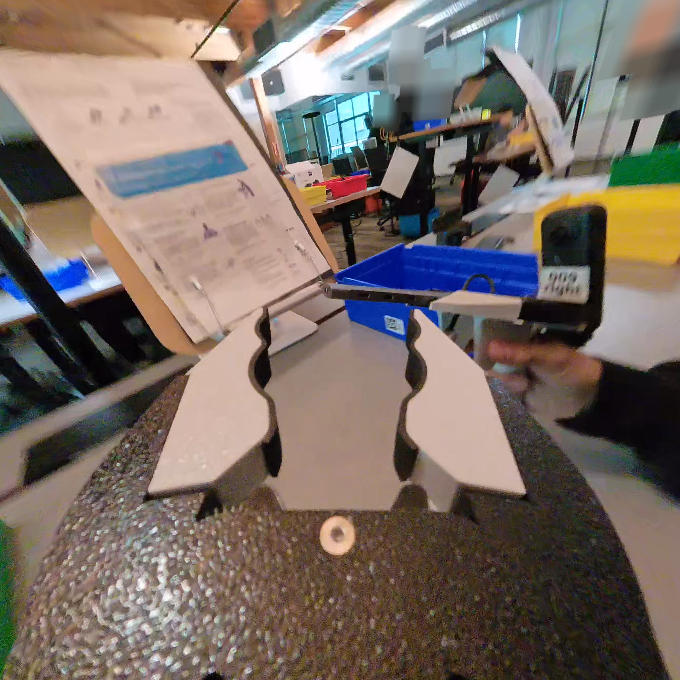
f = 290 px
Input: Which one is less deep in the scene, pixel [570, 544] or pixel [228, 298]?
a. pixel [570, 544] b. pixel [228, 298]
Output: a
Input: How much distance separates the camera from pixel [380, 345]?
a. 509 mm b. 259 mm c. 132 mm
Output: a
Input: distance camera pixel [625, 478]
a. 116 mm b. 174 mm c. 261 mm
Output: c
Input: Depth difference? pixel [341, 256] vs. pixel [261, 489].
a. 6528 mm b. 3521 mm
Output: b
